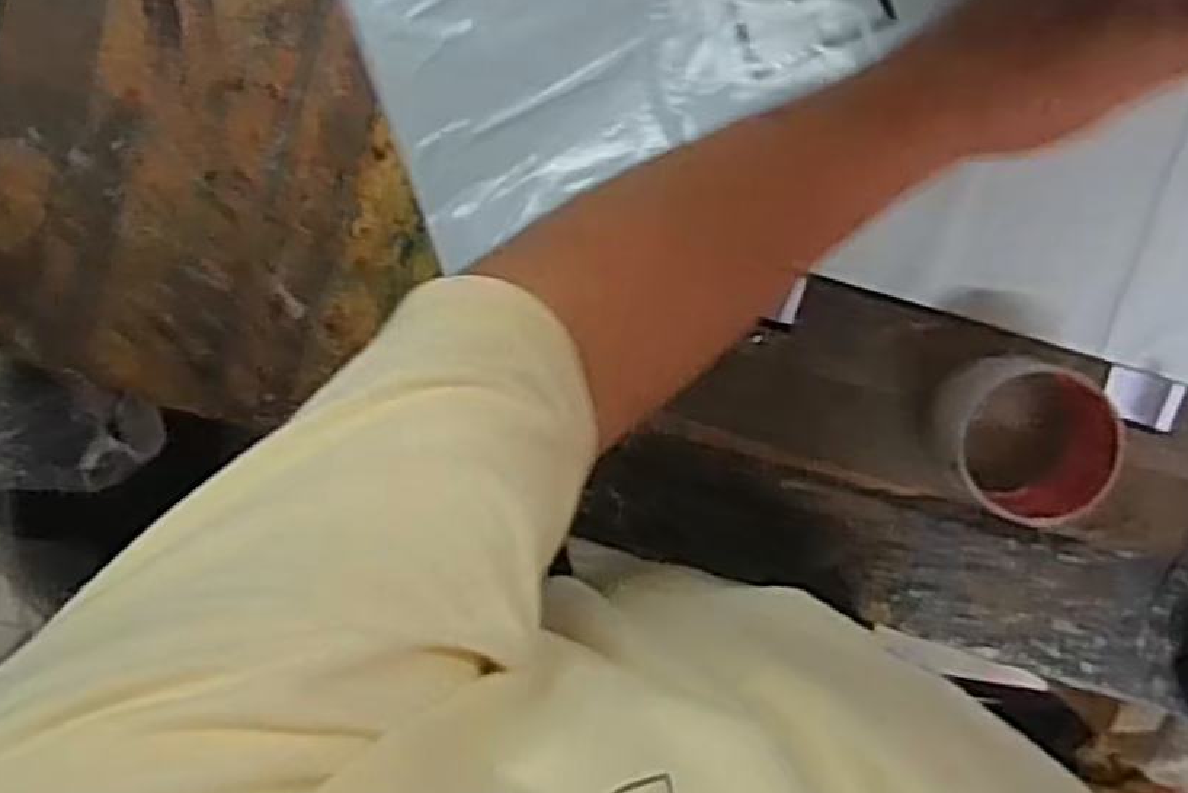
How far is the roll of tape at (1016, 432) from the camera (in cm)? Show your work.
Opposite edges: (930, 428), (1126, 428)
True size ≈ 10.4 cm
Size in the image = 1126 - 930 = 196 px
Focal length ≈ 1060 px
Distance = focal length * true size / size in the image = 1060 * 10.4 / 196 = 56.2 cm
